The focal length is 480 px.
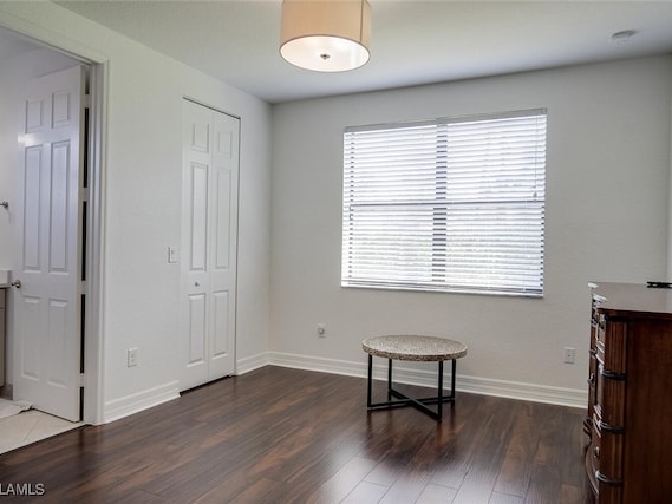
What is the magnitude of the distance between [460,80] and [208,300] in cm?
276

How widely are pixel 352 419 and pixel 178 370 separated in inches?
56.4

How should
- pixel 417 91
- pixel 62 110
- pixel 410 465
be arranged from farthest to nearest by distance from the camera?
pixel 417 91, pixel 62 110, pixel 410 465

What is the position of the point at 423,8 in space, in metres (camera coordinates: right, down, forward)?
(0.50, -1.38, 2.74)

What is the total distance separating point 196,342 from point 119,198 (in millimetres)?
1352

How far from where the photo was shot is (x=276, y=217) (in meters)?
4.75

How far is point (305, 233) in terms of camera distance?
4621 millimetres

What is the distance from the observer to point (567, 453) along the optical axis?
273cm

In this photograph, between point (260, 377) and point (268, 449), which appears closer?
point (268, 449)

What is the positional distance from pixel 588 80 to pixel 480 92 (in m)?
0.78

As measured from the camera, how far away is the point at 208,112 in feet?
13.2

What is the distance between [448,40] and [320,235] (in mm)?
2053

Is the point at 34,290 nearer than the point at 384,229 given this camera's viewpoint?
Yes

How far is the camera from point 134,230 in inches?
131

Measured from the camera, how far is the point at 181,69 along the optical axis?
369cm

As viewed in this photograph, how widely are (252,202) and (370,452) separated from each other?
2.59 metres

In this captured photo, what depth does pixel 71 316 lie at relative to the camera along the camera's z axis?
3.14 meters

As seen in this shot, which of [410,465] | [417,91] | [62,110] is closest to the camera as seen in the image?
[410,465]

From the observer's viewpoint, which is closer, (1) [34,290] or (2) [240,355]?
(1) [34,290]

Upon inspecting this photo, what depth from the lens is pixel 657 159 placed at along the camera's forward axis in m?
3.37

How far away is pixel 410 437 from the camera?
117 inches

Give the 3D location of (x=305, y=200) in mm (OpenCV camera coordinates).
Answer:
(-291, -494, 4617)

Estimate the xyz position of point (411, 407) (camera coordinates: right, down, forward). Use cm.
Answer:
(55, 113, 352)
